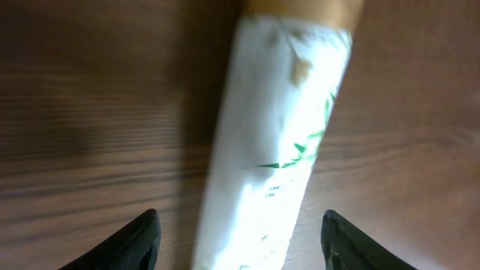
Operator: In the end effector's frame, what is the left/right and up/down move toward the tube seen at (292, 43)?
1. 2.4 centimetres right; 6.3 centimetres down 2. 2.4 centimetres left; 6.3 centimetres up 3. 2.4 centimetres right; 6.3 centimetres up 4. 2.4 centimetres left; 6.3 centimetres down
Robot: 3
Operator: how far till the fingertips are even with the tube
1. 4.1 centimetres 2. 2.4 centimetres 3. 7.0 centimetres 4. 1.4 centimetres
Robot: 1
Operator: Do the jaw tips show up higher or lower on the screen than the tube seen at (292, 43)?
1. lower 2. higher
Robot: 1
